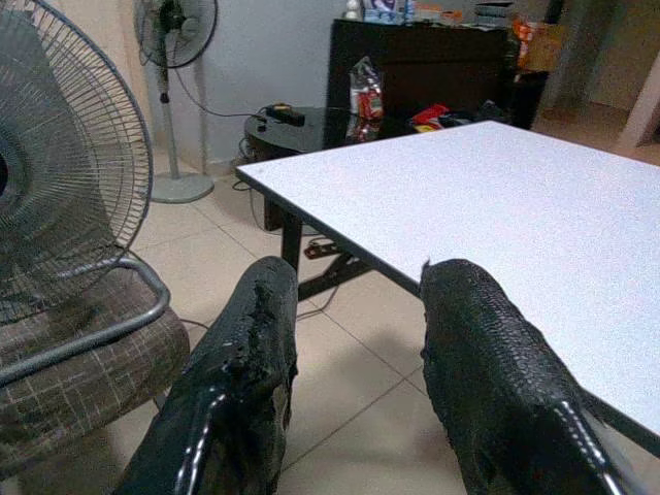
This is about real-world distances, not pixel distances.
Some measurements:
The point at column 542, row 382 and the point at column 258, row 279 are 0.05 m apart.
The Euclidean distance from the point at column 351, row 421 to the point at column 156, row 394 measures 0.45 m.
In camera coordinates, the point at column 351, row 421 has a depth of 0.95 m.
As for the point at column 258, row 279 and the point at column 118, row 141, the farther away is the point at column 118, row 141.
